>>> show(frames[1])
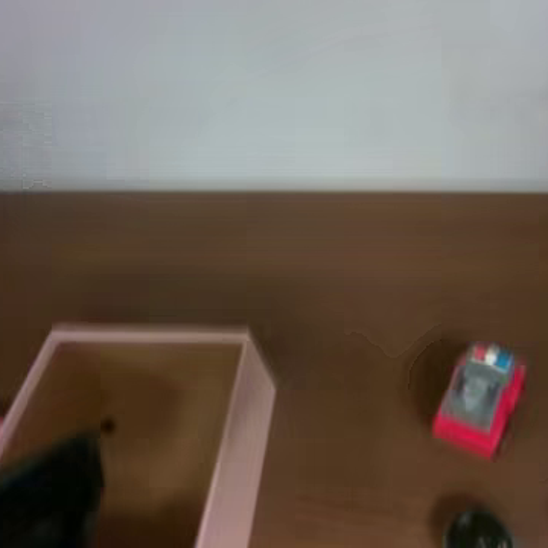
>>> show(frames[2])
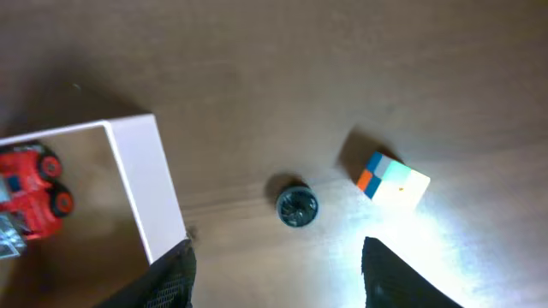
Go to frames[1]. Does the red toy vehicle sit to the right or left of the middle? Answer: right
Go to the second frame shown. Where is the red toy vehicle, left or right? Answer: left
